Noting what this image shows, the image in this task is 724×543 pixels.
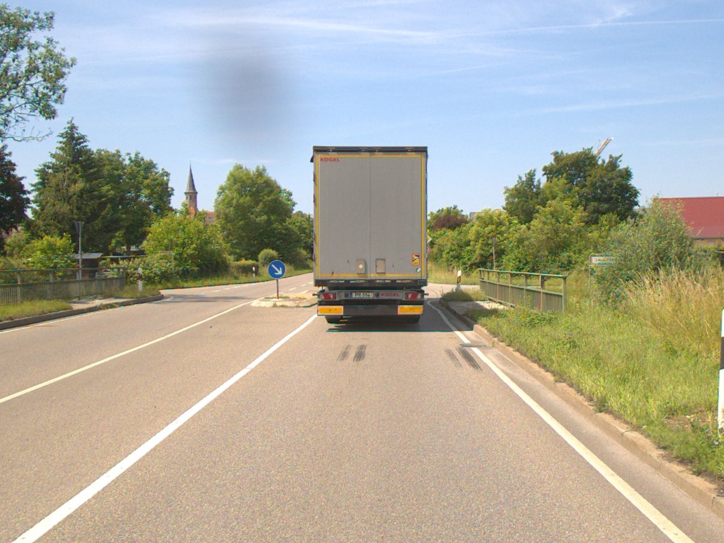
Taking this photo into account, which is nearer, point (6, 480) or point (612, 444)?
point (6, 480)

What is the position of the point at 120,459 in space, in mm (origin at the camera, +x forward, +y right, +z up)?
(6699, -1886, -1398)

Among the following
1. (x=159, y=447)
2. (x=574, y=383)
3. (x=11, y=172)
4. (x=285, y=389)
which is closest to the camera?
(x=159, y=447)

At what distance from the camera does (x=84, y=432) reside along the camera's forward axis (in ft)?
25.5

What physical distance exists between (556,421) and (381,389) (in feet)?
8.91

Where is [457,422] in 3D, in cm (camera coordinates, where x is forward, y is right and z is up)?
(833, 95, -142)

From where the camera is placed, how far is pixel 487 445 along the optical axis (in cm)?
719

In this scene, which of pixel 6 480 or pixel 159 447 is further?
pixel 159 447

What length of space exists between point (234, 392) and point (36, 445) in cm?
307

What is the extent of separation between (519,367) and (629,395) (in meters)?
4.39

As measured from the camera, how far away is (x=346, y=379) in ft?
37.2

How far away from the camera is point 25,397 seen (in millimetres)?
9856

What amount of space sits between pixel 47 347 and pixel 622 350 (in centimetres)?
1015

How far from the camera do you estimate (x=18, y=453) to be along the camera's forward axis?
7.08m

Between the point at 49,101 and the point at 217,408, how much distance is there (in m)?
30.3

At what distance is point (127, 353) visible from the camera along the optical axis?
14.4m

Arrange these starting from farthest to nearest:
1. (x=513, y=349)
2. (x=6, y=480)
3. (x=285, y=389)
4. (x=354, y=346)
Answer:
1. (x=354, y=346)
2. (x=513, y=349)
3. (x=285, y=389)
4. (x=6, y=480)

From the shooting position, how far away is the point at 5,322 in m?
19.5

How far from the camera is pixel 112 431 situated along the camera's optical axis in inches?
307

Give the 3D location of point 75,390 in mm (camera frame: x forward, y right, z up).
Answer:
(10257, -3416, -1355)

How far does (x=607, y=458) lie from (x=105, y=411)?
16.7 feet

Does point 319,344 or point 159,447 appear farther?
point 319,344

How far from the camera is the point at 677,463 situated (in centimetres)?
619
